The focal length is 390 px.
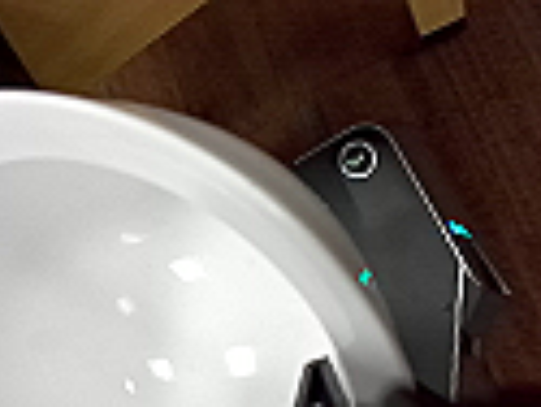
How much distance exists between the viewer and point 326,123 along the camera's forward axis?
0.905 meters

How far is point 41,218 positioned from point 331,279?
0.120 metres

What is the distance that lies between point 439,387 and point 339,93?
62.8 cm

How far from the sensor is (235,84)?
3.403 feet

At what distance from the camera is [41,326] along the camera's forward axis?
0.169m

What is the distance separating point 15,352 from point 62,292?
31 millimetres

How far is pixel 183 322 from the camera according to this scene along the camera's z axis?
0.559 feet

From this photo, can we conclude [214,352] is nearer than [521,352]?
Yes

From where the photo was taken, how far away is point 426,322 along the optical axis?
0.499 meters

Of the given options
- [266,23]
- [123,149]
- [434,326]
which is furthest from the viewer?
[266,23]

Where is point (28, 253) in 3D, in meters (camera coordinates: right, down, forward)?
(-0.100, 0.021, 0.166)

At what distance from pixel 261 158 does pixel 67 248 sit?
9.6cm

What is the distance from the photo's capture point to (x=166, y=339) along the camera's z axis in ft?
0.561

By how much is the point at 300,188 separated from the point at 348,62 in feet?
2.685

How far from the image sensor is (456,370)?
482mm

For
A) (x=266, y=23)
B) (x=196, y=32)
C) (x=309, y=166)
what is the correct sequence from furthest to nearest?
(x=196, y=32)
(x=266, y=23)
(x=309, y=166)

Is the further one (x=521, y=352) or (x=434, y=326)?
(x=521, y=352)

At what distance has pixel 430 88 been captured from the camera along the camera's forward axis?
0.778 metres

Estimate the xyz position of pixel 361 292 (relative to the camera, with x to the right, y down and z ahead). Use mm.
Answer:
(28, 27, 118)

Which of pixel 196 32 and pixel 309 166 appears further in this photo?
pixel 196 32

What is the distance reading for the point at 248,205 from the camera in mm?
117

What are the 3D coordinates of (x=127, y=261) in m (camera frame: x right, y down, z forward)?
(-0.060, 0.025, 0.169)

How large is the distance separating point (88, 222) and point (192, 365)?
0.244 feet
